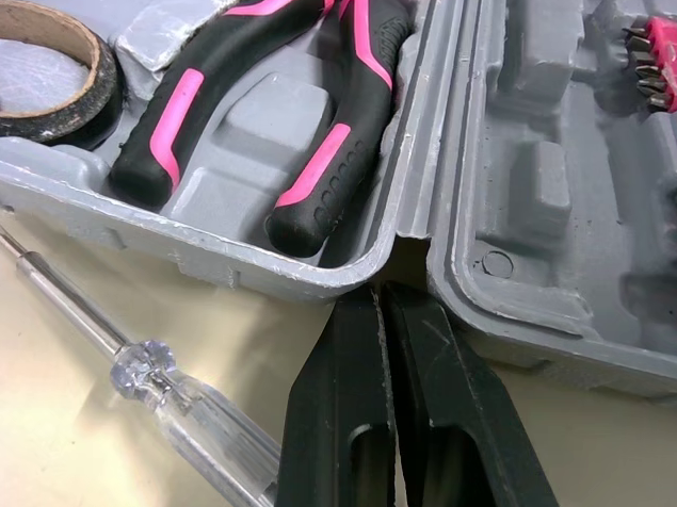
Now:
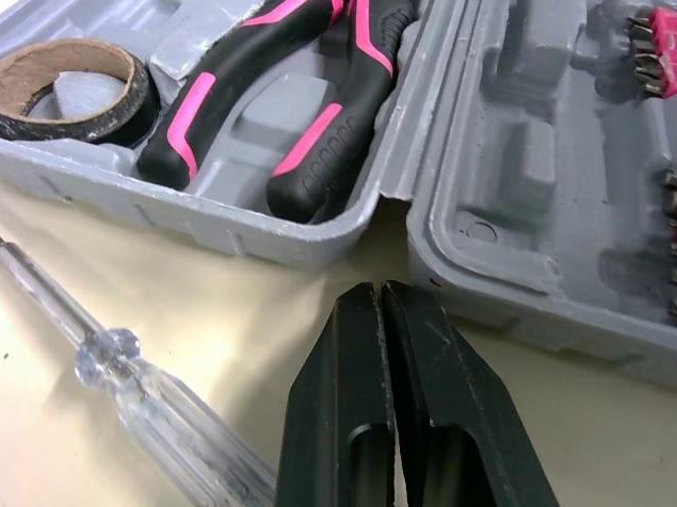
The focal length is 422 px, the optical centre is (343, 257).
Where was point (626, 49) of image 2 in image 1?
[624, 60]
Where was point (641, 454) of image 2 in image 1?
out of view
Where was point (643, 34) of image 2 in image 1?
[641, 45]
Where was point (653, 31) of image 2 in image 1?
[650, 42]
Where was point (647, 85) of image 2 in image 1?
[652, 99]
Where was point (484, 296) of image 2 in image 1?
[516, 342]
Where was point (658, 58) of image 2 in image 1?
[660, 70]
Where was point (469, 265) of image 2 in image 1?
[498, 309]
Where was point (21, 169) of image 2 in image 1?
out of view
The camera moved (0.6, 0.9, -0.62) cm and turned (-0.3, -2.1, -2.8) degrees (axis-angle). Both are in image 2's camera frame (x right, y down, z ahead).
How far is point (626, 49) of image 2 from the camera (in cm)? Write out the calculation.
Same point in image 1: (624, 60)
Lens distortion: small
Corrected for the turn = (624, 60) rotated by (0.3, 2.1, 2.8) degrees = (657, 67)
Parallax in x = 657 - 626 = 31 px
Pixels from centre = 657 - 343 = 314 px
Depth = (focal length · move right - pixels from centre · move ahead) / parallax = (422 · 0.6 - 314 · (-0.62)) / 31 = (253.2 - (-194.68)) / 31 = 447.88 / 31 = 14.4 cm
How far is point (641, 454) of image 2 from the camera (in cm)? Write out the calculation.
Same point in image 1: out of view, so can't triangulate
Depth by eye ≈ 8.2 cm
